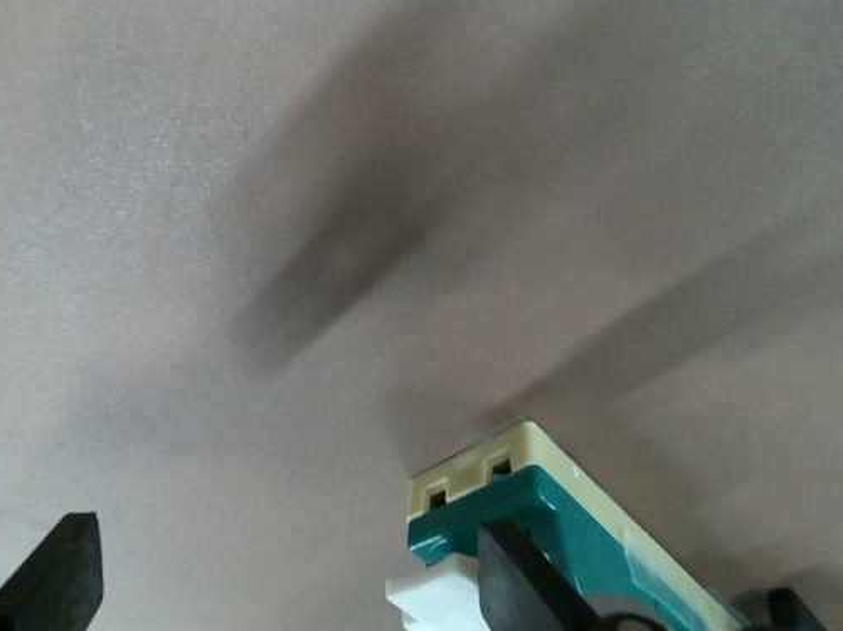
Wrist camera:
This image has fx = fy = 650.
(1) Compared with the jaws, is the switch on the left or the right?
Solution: right
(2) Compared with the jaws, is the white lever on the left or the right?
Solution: right
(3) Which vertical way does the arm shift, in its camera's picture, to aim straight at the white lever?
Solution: down
